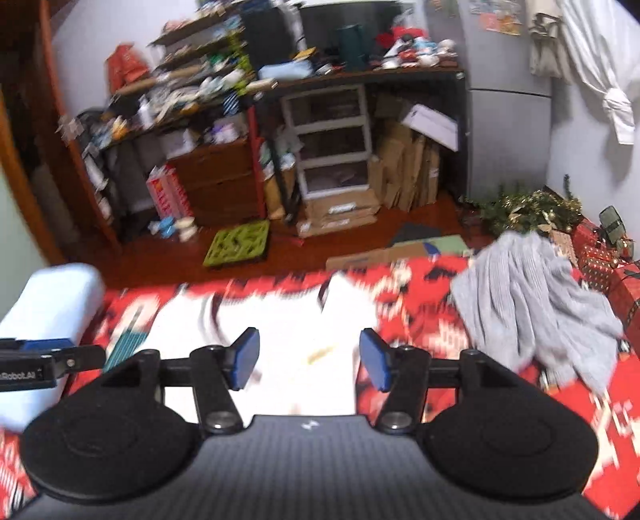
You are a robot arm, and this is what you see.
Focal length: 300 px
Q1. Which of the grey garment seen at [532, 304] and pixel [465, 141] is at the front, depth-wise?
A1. grey garment seen at [532, 304]

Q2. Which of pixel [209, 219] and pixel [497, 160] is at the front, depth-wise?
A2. pixel [497, 160]

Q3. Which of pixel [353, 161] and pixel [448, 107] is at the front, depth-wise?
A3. pixel [448, 107]

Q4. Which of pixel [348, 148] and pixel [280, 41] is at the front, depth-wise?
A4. pixel [280, 41]

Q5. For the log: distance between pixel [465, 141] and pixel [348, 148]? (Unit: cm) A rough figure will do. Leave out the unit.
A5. 66

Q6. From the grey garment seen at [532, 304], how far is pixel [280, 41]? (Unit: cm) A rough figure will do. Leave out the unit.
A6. 138

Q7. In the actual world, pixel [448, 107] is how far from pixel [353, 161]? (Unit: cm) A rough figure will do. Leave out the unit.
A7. 63

